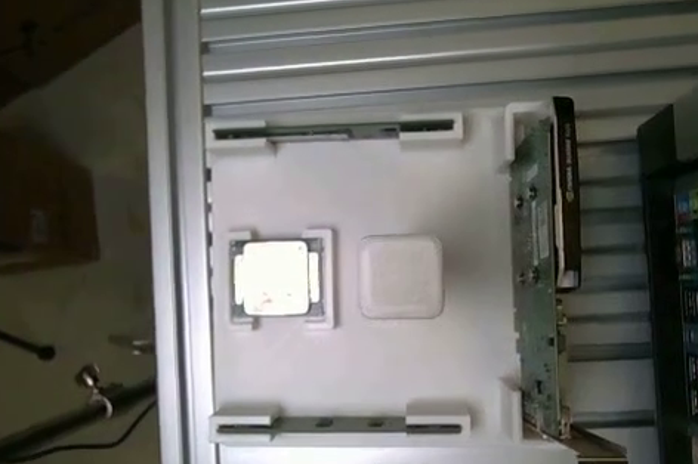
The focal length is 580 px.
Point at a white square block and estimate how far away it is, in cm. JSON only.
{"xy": [401, 266], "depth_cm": 19.7}
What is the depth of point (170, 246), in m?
0.362
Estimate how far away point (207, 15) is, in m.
0.366
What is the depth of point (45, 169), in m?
1.098
